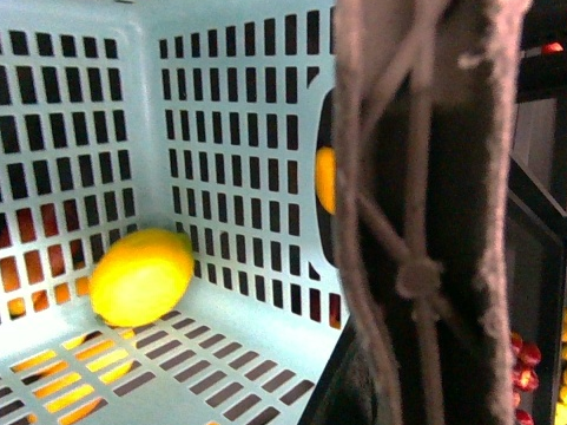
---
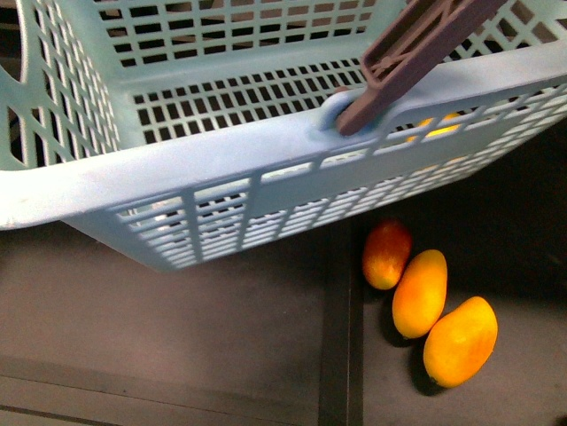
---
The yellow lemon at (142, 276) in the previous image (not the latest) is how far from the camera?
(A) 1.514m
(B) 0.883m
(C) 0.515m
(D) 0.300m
(D) 0.300m

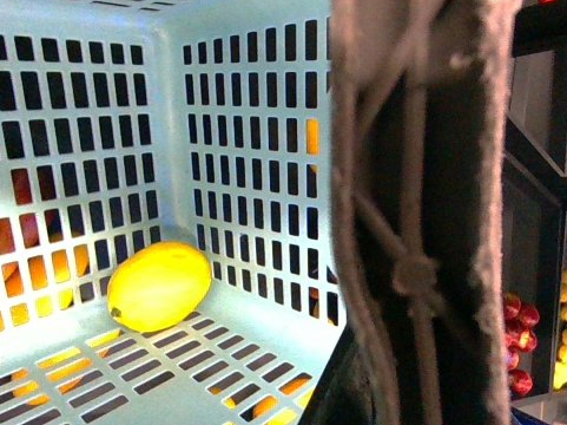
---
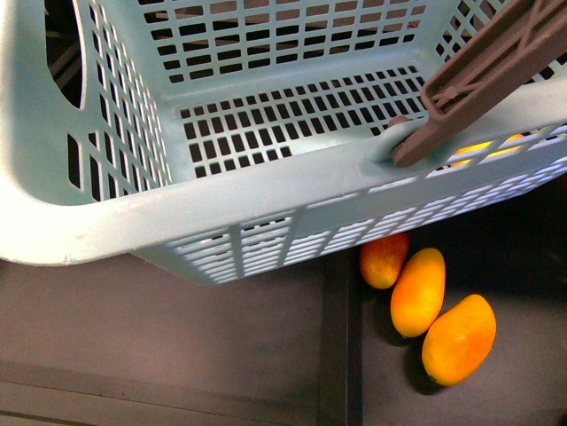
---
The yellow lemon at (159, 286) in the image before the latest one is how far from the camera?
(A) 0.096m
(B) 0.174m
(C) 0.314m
(C) 0.314m

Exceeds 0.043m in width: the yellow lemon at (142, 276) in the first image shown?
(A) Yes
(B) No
(A) Yes

